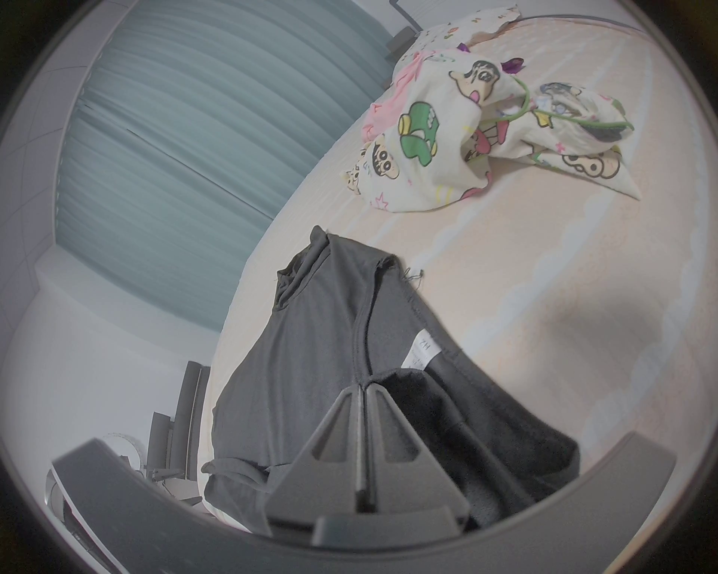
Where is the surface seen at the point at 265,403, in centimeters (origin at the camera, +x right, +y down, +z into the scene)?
(-12.5, 15.6, 22.1)

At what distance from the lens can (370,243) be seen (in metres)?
0.22

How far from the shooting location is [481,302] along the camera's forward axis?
106 mm

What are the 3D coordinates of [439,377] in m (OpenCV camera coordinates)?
(0.046, 0.051, 0.098)

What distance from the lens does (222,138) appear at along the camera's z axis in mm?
968

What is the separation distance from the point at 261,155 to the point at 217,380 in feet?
4.63

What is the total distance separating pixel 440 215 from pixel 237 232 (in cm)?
175.7

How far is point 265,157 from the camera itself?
1.15 m

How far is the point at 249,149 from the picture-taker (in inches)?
42.60

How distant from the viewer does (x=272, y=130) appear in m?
1.05

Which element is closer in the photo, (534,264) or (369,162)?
(534,264)

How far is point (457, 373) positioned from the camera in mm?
96

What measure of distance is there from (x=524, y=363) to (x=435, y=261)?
0.09 meters

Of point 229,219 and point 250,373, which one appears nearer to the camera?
point 250,373

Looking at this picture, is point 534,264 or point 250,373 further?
point 250,373

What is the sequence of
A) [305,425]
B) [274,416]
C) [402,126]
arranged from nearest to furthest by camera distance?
[402,126] → [305,425] → [274,416]

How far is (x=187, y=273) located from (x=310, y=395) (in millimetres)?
2169

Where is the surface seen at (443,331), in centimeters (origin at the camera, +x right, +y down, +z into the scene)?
(5.2, 2.8, 11.2)

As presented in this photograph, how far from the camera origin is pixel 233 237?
148.1cm

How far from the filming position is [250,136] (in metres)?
1.03

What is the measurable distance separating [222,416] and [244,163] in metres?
1.52

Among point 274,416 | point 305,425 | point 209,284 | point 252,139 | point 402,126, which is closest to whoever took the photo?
point 402,126

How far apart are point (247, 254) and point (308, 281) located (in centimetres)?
165.8
